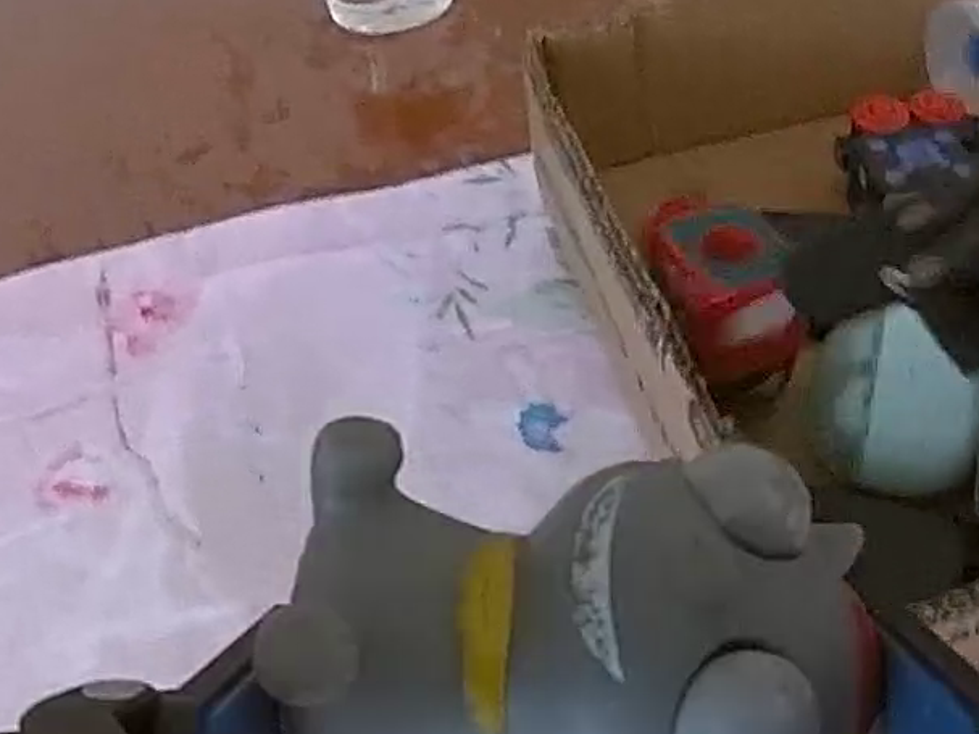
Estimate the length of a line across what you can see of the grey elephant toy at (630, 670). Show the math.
Actual size ≈ 6.8 cm
Endpoints: (253, 644), (874, 688)
Size in the image = √((874 - 253)² + (688 - 644)²) = 623 px
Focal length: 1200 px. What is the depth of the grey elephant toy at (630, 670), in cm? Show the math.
Distance from the camera = focal length × actual size / size in the image = 1200 × 6.8 / 623 = 13.1 cm
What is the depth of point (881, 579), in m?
0.28
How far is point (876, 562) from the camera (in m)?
0.29
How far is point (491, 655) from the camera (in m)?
0.13
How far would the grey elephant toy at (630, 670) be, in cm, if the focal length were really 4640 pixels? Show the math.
Distance from the camera = focal length × actual size / size in the image = 4640 × 6.8 / 623 = 50.6 cm
